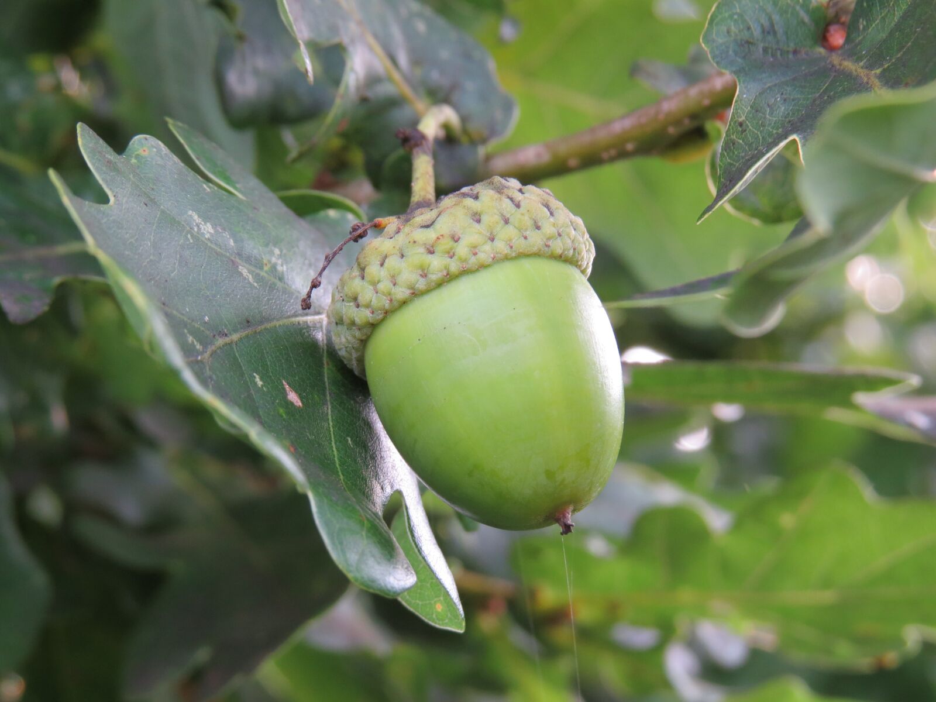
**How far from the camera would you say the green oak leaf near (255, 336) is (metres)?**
around 0.098 metres

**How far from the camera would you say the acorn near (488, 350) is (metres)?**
around 0.092 metres

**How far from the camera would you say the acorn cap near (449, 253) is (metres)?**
around 0.098 metres

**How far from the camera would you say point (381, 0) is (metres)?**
around 0.129 metres

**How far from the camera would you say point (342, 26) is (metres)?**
around 0.119 metres

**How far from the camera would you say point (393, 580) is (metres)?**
around 0.089 metres

